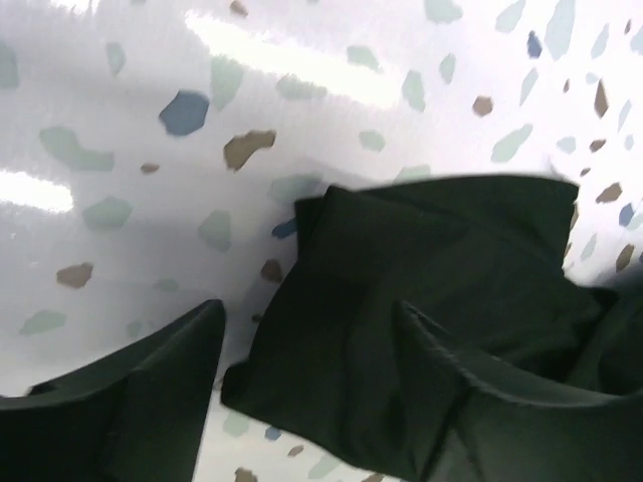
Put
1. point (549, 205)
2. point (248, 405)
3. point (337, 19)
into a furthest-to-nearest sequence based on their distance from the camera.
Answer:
1. point (549, 205)
2. point (248, 405)
3. point (337, 19)

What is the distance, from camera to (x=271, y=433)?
18.8 centimetres

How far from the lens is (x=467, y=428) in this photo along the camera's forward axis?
7.2 cm

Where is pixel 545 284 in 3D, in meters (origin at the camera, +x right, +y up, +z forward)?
(0.117, -0.022, 0.209)

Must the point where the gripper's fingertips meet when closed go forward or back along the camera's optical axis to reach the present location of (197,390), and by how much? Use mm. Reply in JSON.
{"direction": "back", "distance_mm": 32}

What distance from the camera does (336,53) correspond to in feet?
0.429

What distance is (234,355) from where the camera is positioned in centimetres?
16.3

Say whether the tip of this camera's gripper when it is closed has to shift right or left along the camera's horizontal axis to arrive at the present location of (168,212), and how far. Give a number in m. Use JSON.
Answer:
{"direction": "left", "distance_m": 0.045}

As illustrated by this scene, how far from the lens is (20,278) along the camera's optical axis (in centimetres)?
12.2

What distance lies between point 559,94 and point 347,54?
0.105 m

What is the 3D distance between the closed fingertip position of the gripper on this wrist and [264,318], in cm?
1.9

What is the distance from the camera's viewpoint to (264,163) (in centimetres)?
13.6

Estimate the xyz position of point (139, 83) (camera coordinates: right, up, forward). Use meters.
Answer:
(-0.055, 0.047, 0.113)

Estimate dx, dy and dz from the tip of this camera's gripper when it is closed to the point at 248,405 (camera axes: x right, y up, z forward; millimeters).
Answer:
(-25, -43, 16)

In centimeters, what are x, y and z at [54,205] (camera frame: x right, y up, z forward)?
(-8.3, 1.2, 11.7)

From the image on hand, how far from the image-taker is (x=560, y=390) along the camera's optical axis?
0.068 metres

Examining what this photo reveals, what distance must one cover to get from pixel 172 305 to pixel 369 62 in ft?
0.369

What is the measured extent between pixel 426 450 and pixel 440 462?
0.012 meters

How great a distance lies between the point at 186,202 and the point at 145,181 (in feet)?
0.047

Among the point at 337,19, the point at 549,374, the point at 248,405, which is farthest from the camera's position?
the point at 549,374

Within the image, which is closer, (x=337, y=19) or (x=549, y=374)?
(x=337, y=19)

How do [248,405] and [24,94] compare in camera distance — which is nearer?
[24,94]

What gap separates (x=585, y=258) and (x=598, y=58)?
11.1 cm

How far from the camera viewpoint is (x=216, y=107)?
0.124 meters

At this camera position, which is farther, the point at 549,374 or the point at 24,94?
the point at 549,374

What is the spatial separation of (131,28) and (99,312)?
91 mm

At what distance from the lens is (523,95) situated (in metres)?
0.166
